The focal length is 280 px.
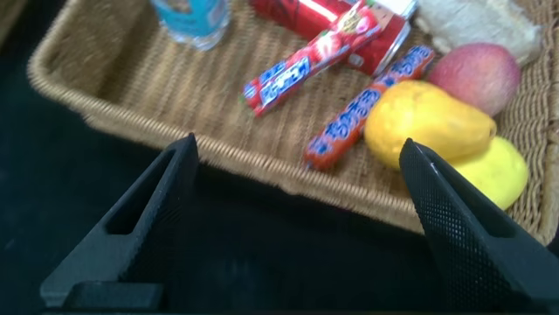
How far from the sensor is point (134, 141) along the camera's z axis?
265 mm

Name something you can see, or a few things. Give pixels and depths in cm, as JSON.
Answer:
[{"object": "yellow pear", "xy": [428, 122], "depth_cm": 20.2}]

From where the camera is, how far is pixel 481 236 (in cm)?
7.7

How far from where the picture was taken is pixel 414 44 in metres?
0.304

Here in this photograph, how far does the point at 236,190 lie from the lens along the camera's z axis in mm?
259

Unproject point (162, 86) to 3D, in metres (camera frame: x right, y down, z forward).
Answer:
(-0.113, -0.073, 0.279)

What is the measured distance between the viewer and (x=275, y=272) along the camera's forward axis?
243 millimetres

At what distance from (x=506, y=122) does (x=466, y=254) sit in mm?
256

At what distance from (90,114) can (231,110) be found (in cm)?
11.7

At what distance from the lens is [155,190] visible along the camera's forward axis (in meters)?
0.092

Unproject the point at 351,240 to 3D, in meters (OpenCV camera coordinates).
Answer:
(0.067, 0.072, 0.255)

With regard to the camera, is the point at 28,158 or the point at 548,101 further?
the point at 28,158

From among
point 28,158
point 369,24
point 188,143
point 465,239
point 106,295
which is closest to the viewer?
point 106,295

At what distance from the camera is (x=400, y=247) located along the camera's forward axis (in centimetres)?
25.8

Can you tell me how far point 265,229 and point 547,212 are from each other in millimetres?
214

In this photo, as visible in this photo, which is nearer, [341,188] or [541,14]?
[341,188]

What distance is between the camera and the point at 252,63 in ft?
0.953

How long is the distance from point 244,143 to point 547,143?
250 mm
